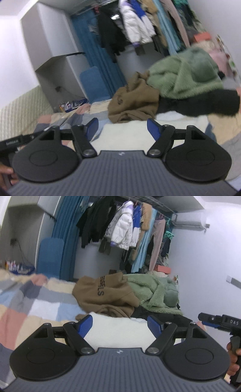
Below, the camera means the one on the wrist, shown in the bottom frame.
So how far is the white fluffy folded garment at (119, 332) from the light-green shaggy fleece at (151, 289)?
0.45m

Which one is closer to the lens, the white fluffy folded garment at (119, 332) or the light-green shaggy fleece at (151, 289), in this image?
the white fluffy folded garment

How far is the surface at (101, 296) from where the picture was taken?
0.62m

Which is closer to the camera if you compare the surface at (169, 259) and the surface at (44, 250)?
the surface at (44, 250)

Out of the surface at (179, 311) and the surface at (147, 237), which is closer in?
the surface at (179, 311)

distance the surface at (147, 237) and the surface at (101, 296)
1.29m

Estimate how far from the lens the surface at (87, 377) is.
0.04m

